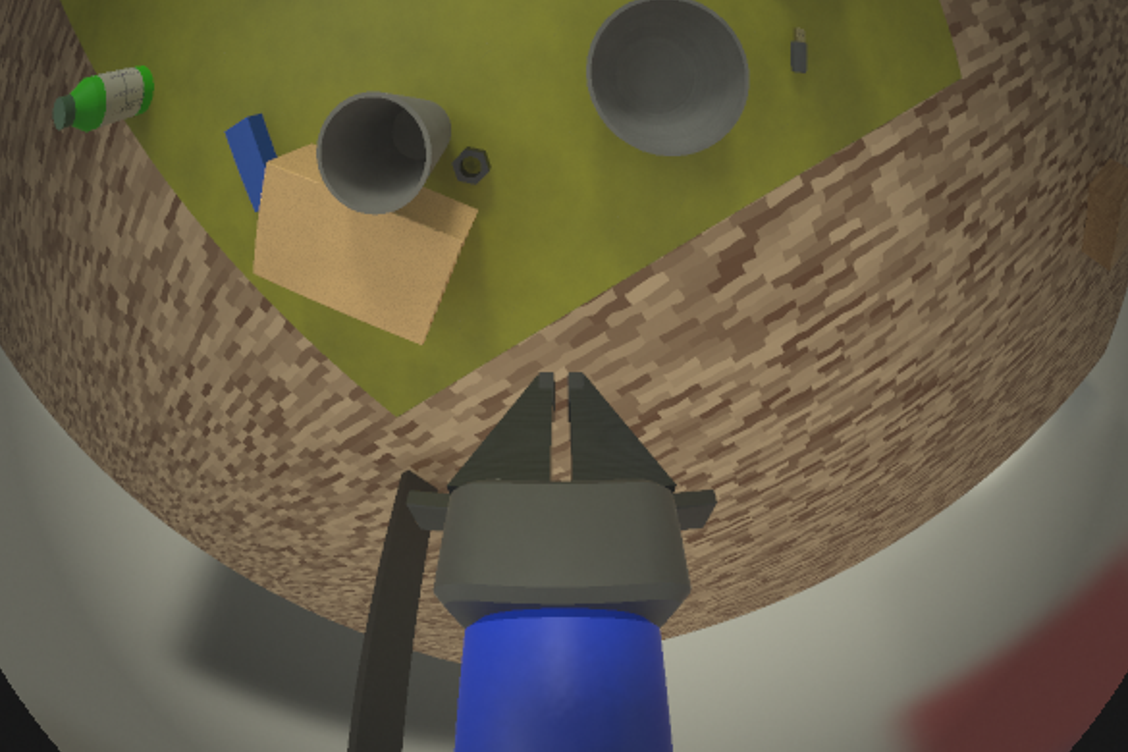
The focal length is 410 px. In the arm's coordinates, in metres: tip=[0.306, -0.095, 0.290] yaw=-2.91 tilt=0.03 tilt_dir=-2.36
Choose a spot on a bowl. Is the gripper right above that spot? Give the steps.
Bowl: pixel (668, 76)
Going straight down, the gripper lands at: (554, 224)
Error right in the picture ≈ 0.086 m
Error up in the picture ≈ 0.126 m
Picture right, in the arm's axes = (cos(yaw), sin(yaw)) = (cos(-2.91), sin(-2.91)) = (-0.973, -0.230)
Picture up, in the arm's axes = (-sin(yaw), cos(yaw)) = (0.230, -0.973)
Move = error right × picture right + error up × picture up = 0.086 × (-0.973, -0.230) + 0.126 × (0.230, -0.973) = (-0.055, -0.142) m
Goal = tip + move = (0.306, -0.095) + (-0.055, -0.142) = (0.251, -0.237) m
Length of the move = √((-0.055)² + (-0.142)²) = 0.152 m
Lined up (within 0.02 m)? 0.152 ≥ 0.02, so no
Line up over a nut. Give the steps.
Nut: pixel (463, 172)
Going straight down, the gripper lands at: (554, 224)
Error right in the picture ≈ -0.070 m
Error up in the picture ≈ 0.048 m
Picture right, in the arm's axes = (cos(yaw), sin(yaw)) = (cos(-2.91), sin(-2.91)) = (-0.973, -0.230)
Picture up, in the arm's axes = (-sin(yaw), cos(yaw)) = (0.230, -0.973)
Move = error right × picture right + error up × picture up = -0.070 × (-0.973, -0.230) + 0.048 × (0.230, -0.973) = (0.079, -0.031) m
Goal = tip + move = (0.306, -0.095) + (0.079, -0.031) = (0.385, -0.126) m
Length of the move = √(0.079² + (-0.031)²) = 0.085 m
Lined up before the move (within 0.02 m)? 0.085 ≥ 0.02, so no
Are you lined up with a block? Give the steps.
Block: pixel (251, 153)
Going straight down, the gripper lands at: (554, 224)
Error right in the picture ≈ -0.256 m
Error up in the picture ≈ 0.092 m
Picture right, in the arm's axes = (cos(yaw), sin(yaw)) = (cos(-2.91), sin(-2.91)) = (-0.973, -0.230)
Picture up, in the arm's axes = (-sin(yaw), cos(yaw)) = (0.230, -0.973)
Move = error right × picture right + error up × picture up = -0.256 × (-0.973, -0.230) + 0.092 × (0.230, -0.973) = (0.270, -0.031) m
Goal = tip + move = (0.306, -0.095) + (0.270, -0.031) = (0.576, -0.126) m
Length of the move = √(0.270² + (-0.031)²) = 0.272 m
Lined up (within 0.02 m)? 0.272 ≥ 0.02, so no
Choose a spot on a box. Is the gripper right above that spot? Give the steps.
Box: pixel (357, 247)
Going straight down, the gripper lands at: (554, 224)
Error right in the picture ≈ -0.140 m
Error up in the picture ≈ 0.015 m (as if seen from straight overhead; perspective puts the point's pixel below the landing spot)
Picture right, in the arm's axes = (cos(yaw), sin(yaw)) = (cos(-2.91), sin(-2.91)) = (-0.973, -0.230)
Picture up, in the arm's axes = (-sin(yaw), cos(yaw)) = (0.230, -0.973)
Move = error right × picture right + error up × picture up = -0.140 × (-0.973, -0.230) + 0.015 × (0.230, -0.973) = (0.140, 0.018) m
Goal = tip + move = (0.306, -0.095) + (0.140, 0.018) = (0.446, -0.077) m
Length of the move = √(0.140² + 0.018²) = 0.141 m
Lined up (within 0.02 m)? 0.141 ≥ 0.02, so no
